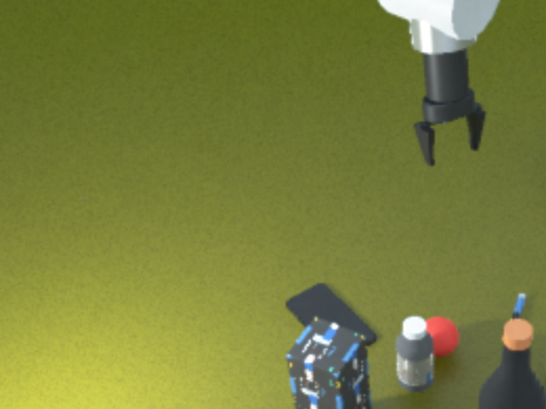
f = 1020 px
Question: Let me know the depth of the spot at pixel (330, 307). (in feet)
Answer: Approx. 5 ft

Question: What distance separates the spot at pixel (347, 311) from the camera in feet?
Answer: Approx. 5 ft

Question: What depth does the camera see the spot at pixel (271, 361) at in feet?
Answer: Approx. 5 ft

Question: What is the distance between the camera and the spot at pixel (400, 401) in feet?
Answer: Approx. 5 ft

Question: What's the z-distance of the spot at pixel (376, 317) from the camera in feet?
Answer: Approx. 5 ft

